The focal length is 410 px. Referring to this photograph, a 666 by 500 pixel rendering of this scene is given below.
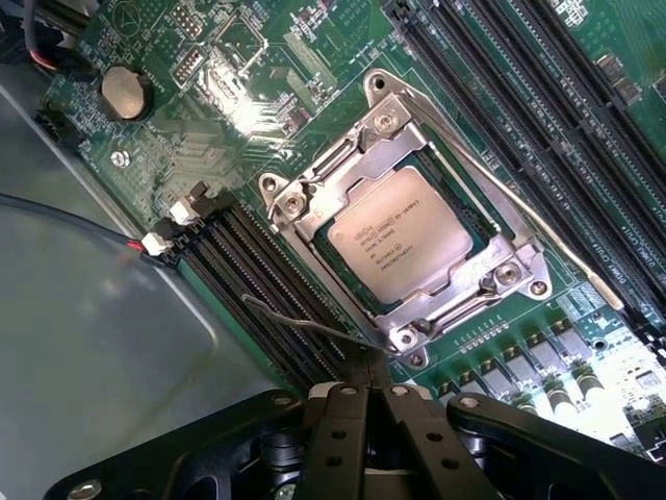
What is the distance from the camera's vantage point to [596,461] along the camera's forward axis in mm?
76

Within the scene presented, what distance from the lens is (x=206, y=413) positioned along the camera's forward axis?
16.0cm

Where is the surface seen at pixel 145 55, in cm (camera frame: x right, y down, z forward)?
(-7.5, -8.0, 16.3)

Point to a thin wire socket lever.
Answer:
[296, 322]

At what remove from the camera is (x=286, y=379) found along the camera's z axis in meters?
0.191

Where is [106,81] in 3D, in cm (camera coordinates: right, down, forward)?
(-9.2, -7.0, 16.5)

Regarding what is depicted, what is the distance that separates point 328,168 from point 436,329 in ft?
0.248

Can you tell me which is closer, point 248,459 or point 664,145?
point 248,459

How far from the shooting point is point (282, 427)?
9.8 centimetres

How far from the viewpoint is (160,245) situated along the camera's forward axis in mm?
167

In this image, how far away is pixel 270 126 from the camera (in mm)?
159

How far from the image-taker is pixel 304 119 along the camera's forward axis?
0.155 meters

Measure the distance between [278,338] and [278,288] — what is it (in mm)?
24

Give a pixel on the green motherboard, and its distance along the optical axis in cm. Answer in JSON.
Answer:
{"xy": [260, 74], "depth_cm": 15.4}

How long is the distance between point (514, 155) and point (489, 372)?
0.273 ft

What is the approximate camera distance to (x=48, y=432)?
0.378 ft

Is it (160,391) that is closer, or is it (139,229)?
(160,391)

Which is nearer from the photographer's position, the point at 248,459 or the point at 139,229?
the point at 248,459

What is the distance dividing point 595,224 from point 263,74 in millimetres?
130

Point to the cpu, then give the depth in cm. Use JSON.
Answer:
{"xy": [401, 248], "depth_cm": 15.3}
